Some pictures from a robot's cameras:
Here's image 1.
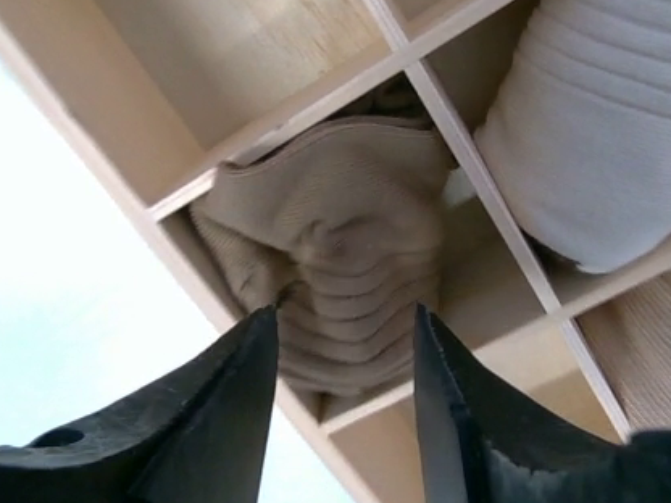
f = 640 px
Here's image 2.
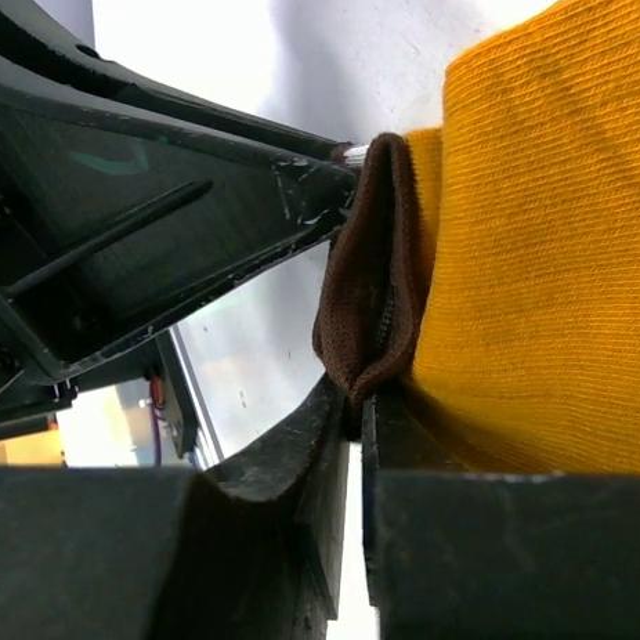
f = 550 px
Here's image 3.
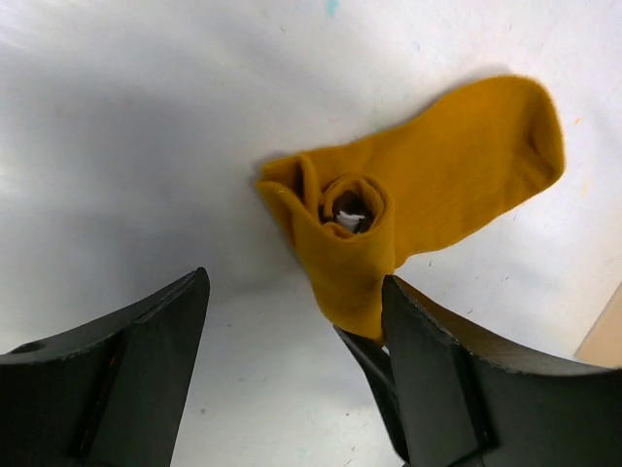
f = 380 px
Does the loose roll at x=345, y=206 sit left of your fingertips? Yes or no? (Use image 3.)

No

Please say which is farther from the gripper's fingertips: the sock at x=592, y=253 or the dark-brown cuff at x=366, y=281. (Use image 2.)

sock

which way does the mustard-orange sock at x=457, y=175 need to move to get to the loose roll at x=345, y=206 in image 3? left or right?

left

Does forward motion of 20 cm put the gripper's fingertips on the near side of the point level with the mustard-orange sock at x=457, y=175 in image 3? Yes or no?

No

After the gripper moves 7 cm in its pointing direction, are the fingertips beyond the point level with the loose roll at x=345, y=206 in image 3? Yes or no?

Yes

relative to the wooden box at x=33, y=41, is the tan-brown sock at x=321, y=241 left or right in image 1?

right

